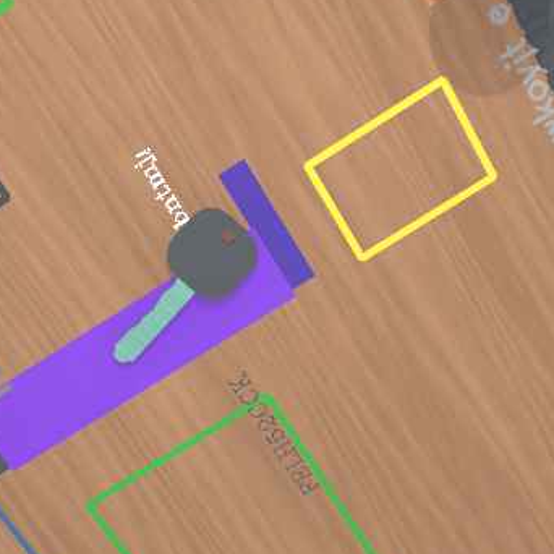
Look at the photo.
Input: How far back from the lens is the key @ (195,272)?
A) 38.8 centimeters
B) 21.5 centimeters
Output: B
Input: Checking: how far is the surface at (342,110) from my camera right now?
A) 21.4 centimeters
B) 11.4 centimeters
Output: A
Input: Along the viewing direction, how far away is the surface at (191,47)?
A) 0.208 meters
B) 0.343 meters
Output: A
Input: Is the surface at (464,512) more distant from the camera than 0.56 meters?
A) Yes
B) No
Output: B
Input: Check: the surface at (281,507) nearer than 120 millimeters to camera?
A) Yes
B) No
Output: B
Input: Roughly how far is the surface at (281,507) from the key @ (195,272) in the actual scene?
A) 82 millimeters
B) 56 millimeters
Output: A
